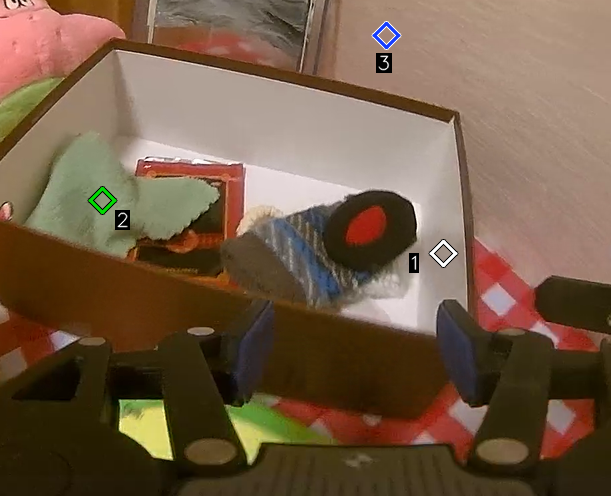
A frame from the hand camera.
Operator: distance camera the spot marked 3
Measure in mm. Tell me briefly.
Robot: Measured from the camera, the spot marked 3 is 499 millimetres away.
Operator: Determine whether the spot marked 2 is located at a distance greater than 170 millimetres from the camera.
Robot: Yes
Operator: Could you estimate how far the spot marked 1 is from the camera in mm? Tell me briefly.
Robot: From the lens, the spot marked 1 is about 373 millimetres away.
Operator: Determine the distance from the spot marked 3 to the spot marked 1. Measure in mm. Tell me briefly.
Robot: Measured point to point, the spot marked 3 and the spot marked 1 are 266 millimetres apart.
